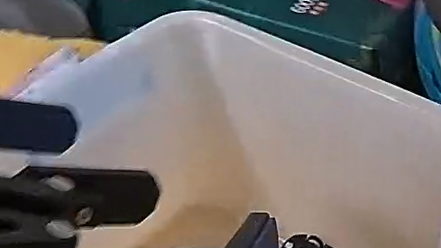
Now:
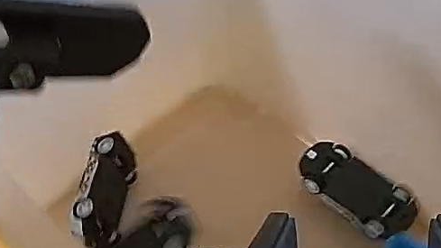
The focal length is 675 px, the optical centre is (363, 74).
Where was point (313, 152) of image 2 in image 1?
[290, 244]
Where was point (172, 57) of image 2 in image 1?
[162, 178]
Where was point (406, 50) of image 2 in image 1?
[357, 145]
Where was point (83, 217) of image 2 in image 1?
out of view
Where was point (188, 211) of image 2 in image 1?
out of view
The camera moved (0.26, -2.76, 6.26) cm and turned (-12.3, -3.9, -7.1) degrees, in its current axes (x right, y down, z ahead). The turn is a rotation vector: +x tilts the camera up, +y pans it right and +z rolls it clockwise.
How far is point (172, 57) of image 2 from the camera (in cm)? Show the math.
In image 1: (162, 178)
Lens distortion: too large to triangulate
Depth by eye ≈ 34.3 cm
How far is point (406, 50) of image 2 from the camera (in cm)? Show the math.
In image 1: (357, 145)
Lens distortion: small
Corrected for the turn = (357, 145) rotated by (12.3, 3.9, 7.1) degrees = (403, 1)
Disparity in y = 1 - 50 = -49 px
Pixels from centre = 1 - 74 = -73 px
Depth = (focal length * move down - pixels from centre * move ahead) / disparity = (675 * (-2.76) - (-73) * 6.26) / (-49) = (-1863 - (-456.98)) / (-49) = -1406.02 / (-49) = 28.7 cm
